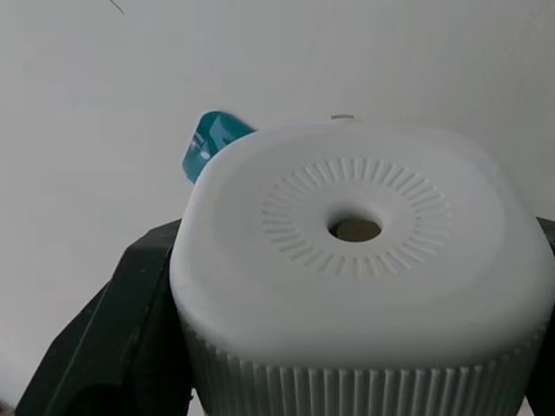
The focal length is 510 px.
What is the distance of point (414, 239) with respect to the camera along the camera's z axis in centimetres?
7.2

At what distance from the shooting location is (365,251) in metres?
0.071

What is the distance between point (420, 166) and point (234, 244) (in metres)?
0.034

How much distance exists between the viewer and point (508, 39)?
0.188 m

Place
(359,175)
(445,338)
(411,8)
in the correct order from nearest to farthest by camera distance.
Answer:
(445,338) < (359,175) < (411,8)

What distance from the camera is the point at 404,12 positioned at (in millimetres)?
199

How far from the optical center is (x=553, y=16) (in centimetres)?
17.5

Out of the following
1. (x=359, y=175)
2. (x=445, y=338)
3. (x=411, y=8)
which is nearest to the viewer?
(x=445, y=338)

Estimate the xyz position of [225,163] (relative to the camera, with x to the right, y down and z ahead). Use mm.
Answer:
(-9, -7, 85)

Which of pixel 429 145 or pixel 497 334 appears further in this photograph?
pixel 429 145

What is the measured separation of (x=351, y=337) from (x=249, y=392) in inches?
0.63

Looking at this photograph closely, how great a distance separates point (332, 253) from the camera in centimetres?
7.1

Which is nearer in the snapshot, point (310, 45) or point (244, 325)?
point (244, 325)

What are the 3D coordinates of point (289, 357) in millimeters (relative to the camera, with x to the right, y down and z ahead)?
(2, 18, 62)

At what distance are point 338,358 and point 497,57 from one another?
0.572 feet

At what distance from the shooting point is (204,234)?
0.073 metres

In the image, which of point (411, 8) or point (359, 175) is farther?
point (411, 8)

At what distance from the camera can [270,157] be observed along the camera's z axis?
0.085m

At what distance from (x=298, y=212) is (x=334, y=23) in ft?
0.531

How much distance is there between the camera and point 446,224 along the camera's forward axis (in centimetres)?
7.3

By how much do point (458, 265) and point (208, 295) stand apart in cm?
3.3

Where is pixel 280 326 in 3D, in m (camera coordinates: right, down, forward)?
(0.000, 0.014, 0.063)

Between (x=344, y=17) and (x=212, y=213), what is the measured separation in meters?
0.163
